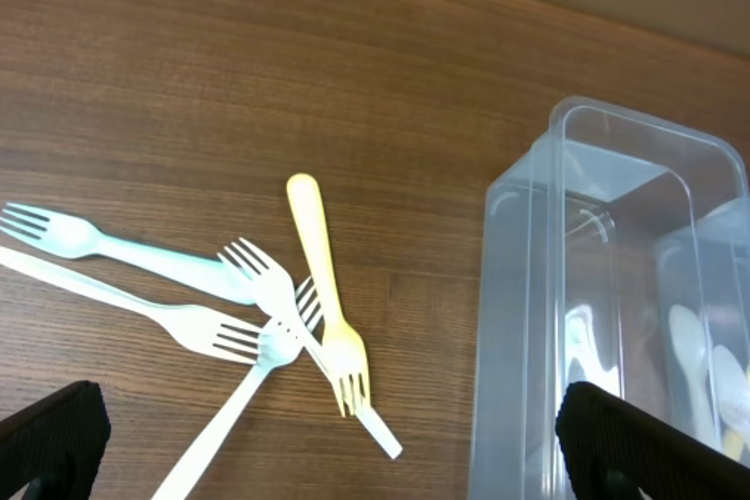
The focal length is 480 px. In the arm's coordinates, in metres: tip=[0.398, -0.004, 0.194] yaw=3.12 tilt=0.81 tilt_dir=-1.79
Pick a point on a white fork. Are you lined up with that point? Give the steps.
White fork: at (212, 335)
Going straight down, the gripper lands at: (263, 400)
Error right in the picture ~ -0.033 m
Error up in the picture ~ 0.037 m
Picture right, in the arm's axes = (cos(yaw), sin(yaw)) = (cos(3.12), sin(3.12)) = (-1.000, 0.022)
Picture up, in the arm's axes = (-sin(yaw), cos(yaw)) = (-0.022, -1.000)
Move = error right * picture right + error up * picture up = -0.033 * (-1.000, 0.022) + 0.037 * (-0.022, -1.000) = (0.032, -0.038) m
Goal = tip + move = (0.398, -0.004) + (0.032, -0.038) = (0.430, -0.042) m
Distance to move = sqrt(0.032**2 + (-0.038)**2) = 0.050 m
Lined up (within 0.02 m)? 0.050 >= 0.02, so no
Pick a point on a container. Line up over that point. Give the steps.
Container: at (623, 283)
Going straight down, the gripper lands at: (263, 400)
Error right in the picture ~ 0.269 m
Error up in the picture ~ 0.086 m
Picture right, in the arm's axes = (cos(yaw), sin(yaw)) = (cos(3.12), sin(3.12)) = (-1.000, 0.022)
Picture up, in the arm's axes = (-sin(yaw), cos(yaw)) = (-0.022, -1.000)
Move = error right * picture right + error up * picture up = 0.269 * (-1.000, 0.022) + 0.086 * (-0.022, -1.000) = (-0.271, -0.080) m
Goal = tip + move = (0.398, -0.004) + (-0.271, -0.080) = (0.127, -0.084) m
Distance to move = sqrt((-0.271)**2 + (-0.080)**2) = 0.283 m
Lined up to begin with (within 0.02 m)? 0.283 >= 0.02, so no
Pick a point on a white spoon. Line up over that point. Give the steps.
White spoon: at (688, 338)
Going straight down, the gripper lands at: (263, 400)
Error right in the picture ~ 0.297 m
Error up in the picture ~ 0.043 m
Picture right, in the arm's axes = (cos(yaw), sin(yaw)) = (cos(3.12), sin(3.12)) = (-1.000, 0.022)
Picture up, in the arm's axes = (-sin(yaw), cos(yaw)) = (-0.022, -1.000)
Move = error right * picture right + error up * picture up = 0.297 * (-1.000, 0.022) + 0.043 * (-0.022, -1.000) = (-0.298, -0.036) m
Goal = tip + move = (0.398, -0.004) + (-0.298, -0.036) = (0.100, -0.040) m
Distance to move = sqrt((-0.298)**2 + (-0.036)**2) = 0.300 m
Lined up to begin with (within 0.02 m)? 0.300 >= 0.02, so no
